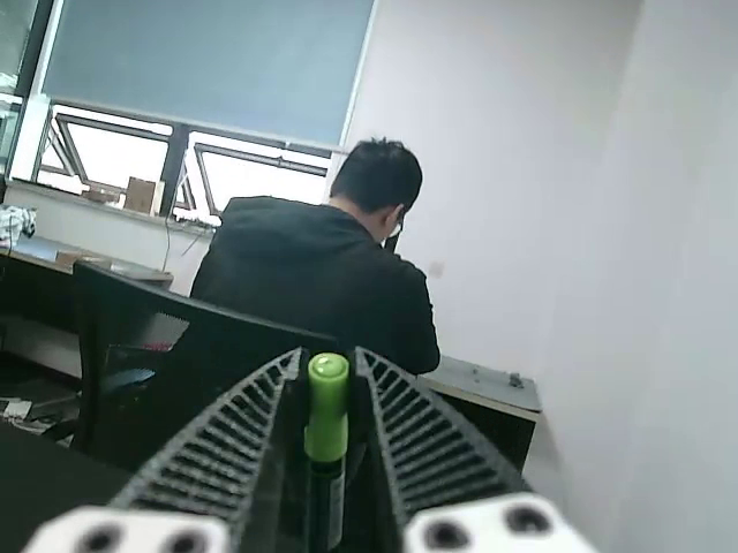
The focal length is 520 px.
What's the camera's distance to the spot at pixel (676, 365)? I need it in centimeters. Estimated at 131.4 cm.
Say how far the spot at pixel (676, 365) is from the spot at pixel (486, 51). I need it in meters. Best guess: 1.317 m.
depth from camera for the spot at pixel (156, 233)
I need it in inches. Estimated at 94.0 in.
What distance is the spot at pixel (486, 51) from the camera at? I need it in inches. It's about 78.8 in away.
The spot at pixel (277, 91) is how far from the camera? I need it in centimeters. Approximately 224.6 cm.
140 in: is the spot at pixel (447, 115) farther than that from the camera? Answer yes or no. No.
